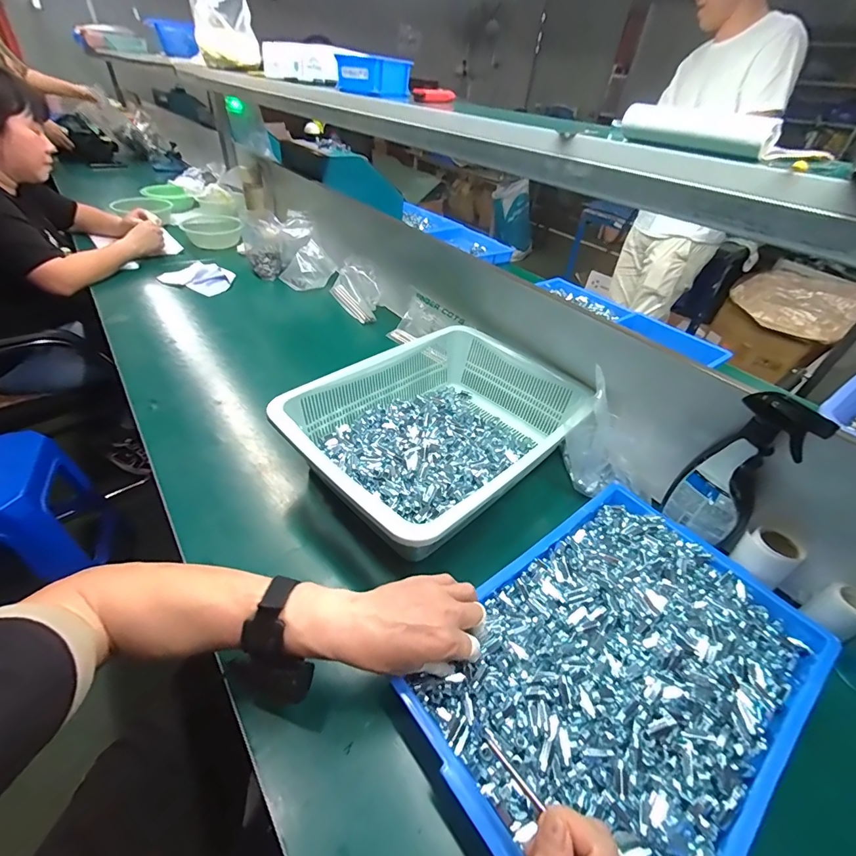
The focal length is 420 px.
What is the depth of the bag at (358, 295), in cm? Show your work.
Edges: (359, 259), (359, 323)
Actual span ≈ 16.6 cm
Apparent span = 323 - 259 = 64 px
Depth = focal length × actual span / apparent span = 420 × 16.6 / 64 = 108.9 cm
